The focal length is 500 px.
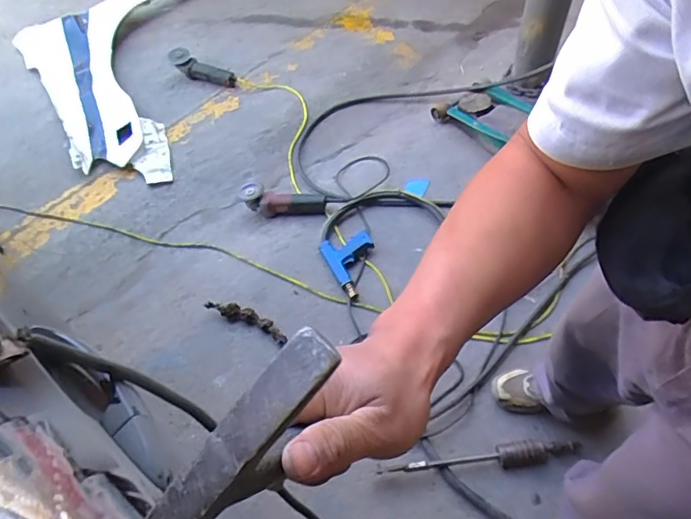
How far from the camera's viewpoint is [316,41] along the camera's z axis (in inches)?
78.70

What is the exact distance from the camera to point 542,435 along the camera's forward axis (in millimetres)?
1156

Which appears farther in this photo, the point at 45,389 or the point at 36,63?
the point at 36,63

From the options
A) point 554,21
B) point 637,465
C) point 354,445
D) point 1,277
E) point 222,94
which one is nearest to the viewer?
point 354,445

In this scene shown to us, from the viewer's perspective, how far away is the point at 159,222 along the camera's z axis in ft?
5.24

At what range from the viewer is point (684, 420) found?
0.52 meters

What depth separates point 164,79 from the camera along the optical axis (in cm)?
190.9

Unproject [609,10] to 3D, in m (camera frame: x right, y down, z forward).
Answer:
(0.151, -0.142, 0.286)

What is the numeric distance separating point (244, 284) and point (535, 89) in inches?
46.51

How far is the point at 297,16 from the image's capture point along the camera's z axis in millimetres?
2054

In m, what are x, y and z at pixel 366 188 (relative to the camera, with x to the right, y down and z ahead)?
(0.065, -0.223, 1.577)

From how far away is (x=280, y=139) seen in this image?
5.745ft

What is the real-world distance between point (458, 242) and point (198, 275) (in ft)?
4.05

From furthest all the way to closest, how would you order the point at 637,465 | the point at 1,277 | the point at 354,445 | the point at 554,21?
the point at 554,21
the point at 1,277
the point at 637,465
the point at 354,445

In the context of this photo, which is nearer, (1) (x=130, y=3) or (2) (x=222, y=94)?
(2) (x=222, y=94)

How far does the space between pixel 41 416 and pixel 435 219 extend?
1293mm

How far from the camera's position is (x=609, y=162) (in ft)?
1.12

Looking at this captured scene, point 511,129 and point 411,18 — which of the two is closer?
point 511,129

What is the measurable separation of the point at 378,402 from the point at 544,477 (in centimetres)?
101.1

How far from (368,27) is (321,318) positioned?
1298 mm

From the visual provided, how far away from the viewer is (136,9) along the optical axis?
2043 millimetres

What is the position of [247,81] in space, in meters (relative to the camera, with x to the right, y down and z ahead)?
(-0.365, -0.664, 1.879)

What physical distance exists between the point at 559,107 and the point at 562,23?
60.31 inches
